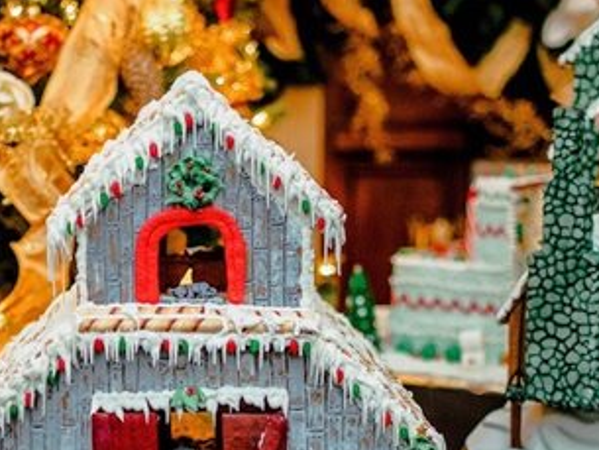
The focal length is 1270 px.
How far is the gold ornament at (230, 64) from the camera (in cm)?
319.1
